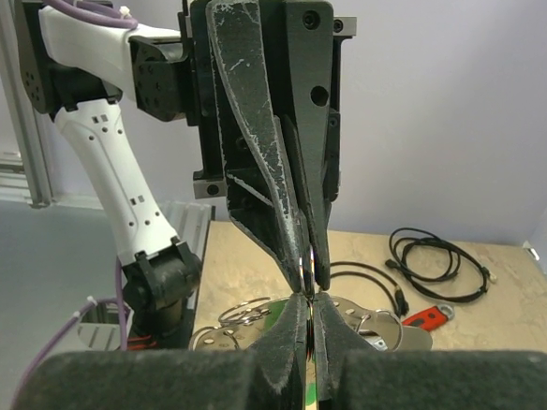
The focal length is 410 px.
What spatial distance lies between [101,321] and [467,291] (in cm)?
62.9

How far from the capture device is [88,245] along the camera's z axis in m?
0.712

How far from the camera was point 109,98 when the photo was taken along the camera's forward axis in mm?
505

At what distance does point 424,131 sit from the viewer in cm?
74.6

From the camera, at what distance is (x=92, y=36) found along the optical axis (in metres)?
0.388

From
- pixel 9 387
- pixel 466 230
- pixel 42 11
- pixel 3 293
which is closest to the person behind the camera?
pixel 42 11

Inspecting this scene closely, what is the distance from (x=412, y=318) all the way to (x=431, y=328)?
34 millimetres

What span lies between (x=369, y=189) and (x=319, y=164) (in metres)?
0.673

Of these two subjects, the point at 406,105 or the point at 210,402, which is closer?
the point at 210,402

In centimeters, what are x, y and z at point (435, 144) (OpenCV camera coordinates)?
(31.3, -11.7, 76.3)

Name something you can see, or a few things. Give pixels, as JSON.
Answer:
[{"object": "green key", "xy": [311, 393]}]

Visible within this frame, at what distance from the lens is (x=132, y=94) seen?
1.180 ft

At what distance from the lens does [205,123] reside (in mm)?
204

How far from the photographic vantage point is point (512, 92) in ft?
2.317

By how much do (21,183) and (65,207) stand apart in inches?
4.73

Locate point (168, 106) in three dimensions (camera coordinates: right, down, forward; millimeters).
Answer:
(-76, -72, 309)

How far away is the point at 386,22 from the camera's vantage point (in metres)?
0.635

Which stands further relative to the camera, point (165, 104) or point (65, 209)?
point (65, 209)
